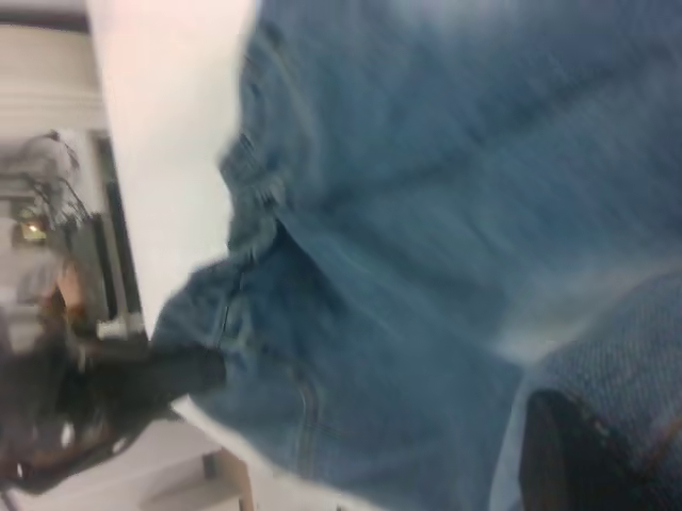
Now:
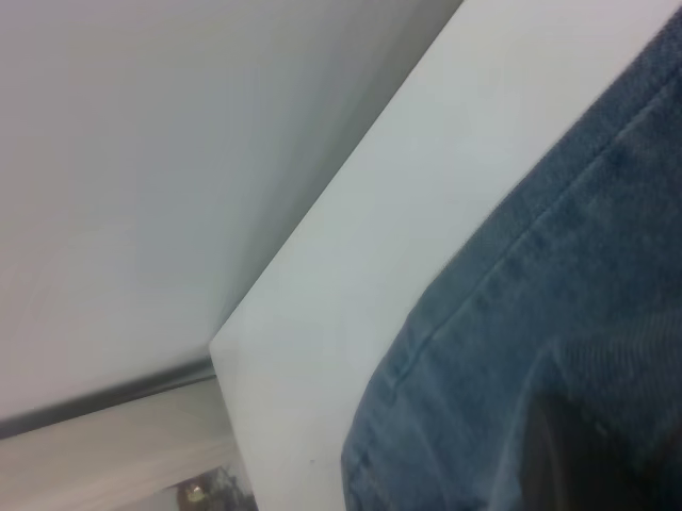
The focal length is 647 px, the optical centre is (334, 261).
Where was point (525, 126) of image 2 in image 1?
out of view
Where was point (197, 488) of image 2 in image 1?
[33, 227]
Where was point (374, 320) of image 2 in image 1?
out of view
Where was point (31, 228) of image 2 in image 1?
out of view
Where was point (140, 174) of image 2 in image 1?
out of view
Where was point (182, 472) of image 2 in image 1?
[42, 114]
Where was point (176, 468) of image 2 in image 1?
[36, 107]
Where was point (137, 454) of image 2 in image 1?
out of view
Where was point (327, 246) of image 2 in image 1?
out of view
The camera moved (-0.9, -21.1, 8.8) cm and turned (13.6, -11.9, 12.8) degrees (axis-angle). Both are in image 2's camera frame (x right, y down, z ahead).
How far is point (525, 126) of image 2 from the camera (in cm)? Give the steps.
Match in image 1: out of view, so can't triangulate
Estimated depth ~ 25.6 cm
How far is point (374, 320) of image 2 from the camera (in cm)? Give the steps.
Match in image 1: out of view, so can't triangulate
Estimated depth ~ 41.4 cm
